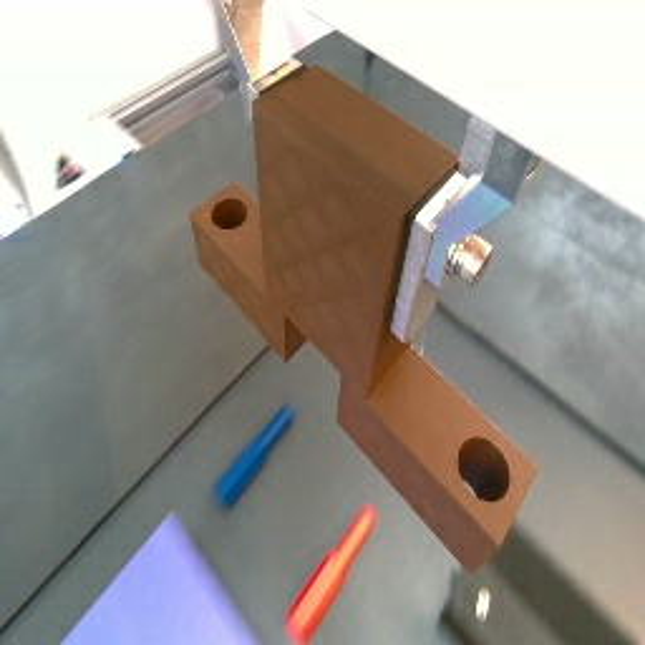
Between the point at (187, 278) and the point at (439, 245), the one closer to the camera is the point at (439, 245).
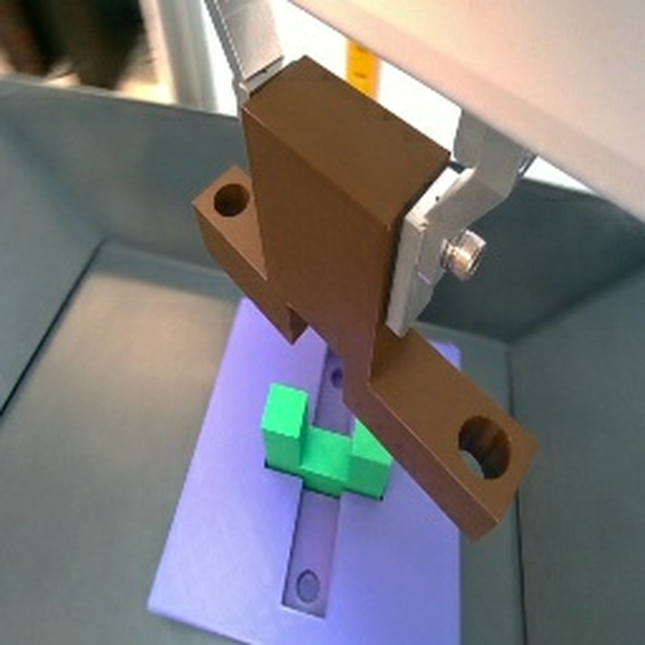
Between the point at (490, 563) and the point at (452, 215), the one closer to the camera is the point at (452, 215).
